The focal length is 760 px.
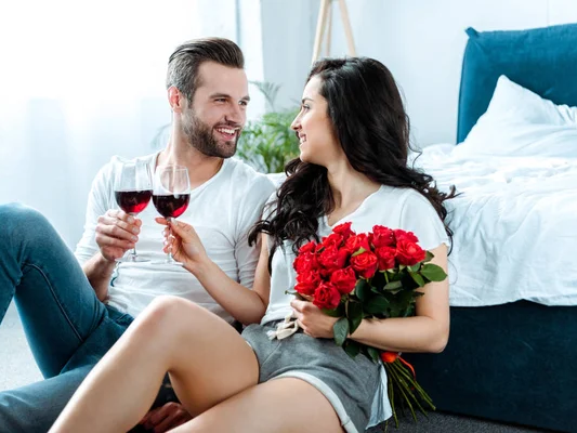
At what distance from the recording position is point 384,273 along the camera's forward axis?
61.3 inches

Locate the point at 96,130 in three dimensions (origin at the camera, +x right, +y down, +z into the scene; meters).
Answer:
(-0.92, -0.41, 3.65)

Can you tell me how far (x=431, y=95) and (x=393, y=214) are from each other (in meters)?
2.92

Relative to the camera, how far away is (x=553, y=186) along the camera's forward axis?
2.08 m

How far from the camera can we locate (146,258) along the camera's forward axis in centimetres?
203

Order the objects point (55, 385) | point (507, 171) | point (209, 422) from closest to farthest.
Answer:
point (209, 422)
point (55, 385)
point (507, 171)

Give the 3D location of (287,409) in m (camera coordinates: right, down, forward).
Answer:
(0.00, 0.36, 1.39)

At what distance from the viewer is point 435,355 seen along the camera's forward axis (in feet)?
6.72

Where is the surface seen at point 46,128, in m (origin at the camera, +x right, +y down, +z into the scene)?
(-1.10, -0.40, 3.46)

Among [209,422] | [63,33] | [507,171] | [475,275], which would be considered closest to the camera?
[209,422]

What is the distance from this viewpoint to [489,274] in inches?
76.7

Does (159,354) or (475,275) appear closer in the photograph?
(159,354)

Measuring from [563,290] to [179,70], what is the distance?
123cm

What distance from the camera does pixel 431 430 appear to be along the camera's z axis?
204cm

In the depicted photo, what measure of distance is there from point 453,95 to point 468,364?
2739mm

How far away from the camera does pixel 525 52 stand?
3.81 m

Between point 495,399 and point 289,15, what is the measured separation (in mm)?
3322

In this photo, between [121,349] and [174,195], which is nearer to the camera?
[121,349]

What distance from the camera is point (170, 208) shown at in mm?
1711

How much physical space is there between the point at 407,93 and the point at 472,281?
2.81 m

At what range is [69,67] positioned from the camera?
3.48m

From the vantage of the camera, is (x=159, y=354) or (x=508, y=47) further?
(x=508, y=47)

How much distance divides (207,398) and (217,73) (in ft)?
3.36
